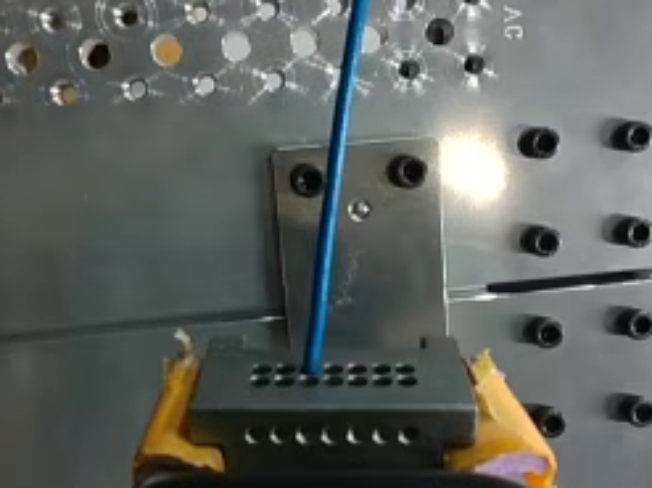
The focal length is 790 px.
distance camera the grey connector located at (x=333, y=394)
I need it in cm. Approximately 11.4 centimetres.
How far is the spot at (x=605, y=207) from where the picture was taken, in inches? Approximately 9.9 inches.
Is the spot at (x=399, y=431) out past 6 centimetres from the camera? Yes.
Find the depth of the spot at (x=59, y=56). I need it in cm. Approximately 22.6 centimetres.
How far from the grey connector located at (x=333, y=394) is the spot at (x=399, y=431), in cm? Approximately 1.1 centimetres.
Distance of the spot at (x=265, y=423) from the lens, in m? Approximately 0.111 metres.
